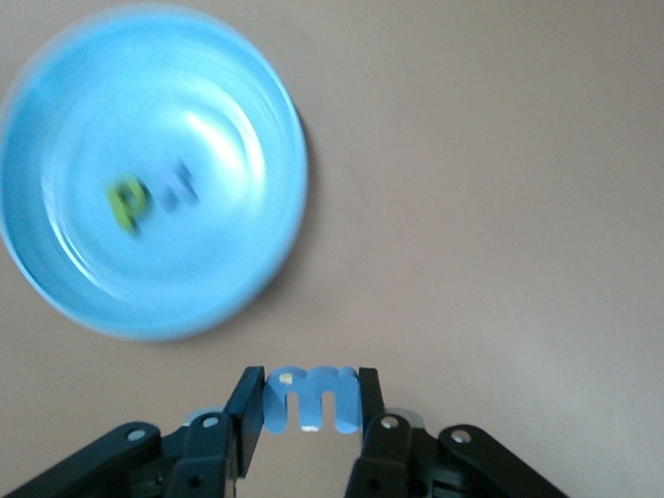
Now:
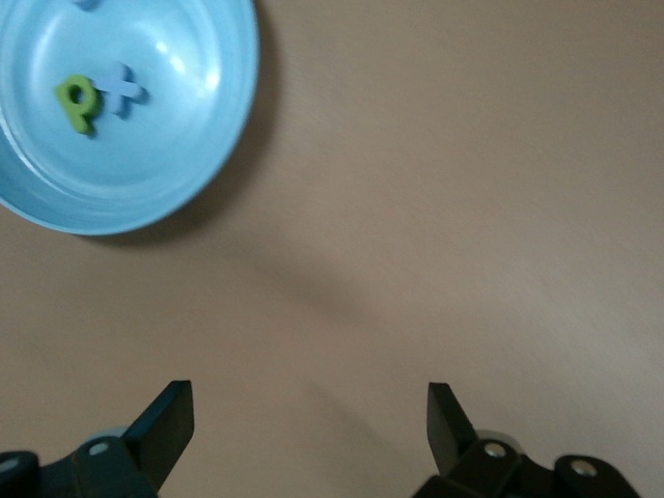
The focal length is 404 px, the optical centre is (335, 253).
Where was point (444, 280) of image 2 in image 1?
[456, 420]
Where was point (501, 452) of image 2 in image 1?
on the gripper
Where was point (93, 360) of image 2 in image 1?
hidden
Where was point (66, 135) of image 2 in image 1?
[114, 235]
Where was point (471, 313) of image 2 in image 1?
hidden
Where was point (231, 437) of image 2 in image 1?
out of view
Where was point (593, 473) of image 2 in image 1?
on the gripper
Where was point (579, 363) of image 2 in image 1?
out of view
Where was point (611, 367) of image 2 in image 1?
out of view
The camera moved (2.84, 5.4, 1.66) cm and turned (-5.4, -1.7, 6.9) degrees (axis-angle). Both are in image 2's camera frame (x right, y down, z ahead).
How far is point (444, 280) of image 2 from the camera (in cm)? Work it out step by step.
Same point in image 1: (456, 420)
Lens distortion: small
Without the rotation = (456, 420) rotated by (5.4, 1.7, -6.9) degrees = (482, 363)
Disparity in y = 363 - 280 = 83 px
Pixels from centre = 363 - 253 = 110 px
Depth = (focal length * move down - pixels from centre * move ahead) / disparity = (404 * 5.4 - 110 * 1.66) / 83 = (2181.6 - 182.6) / 83 = 1999 / 83 = 24.1 cm
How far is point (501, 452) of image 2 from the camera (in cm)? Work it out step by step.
Same point in image 1: it moves with the camera, so can't triangulate
Depth by eye ≈ 10.3 cm
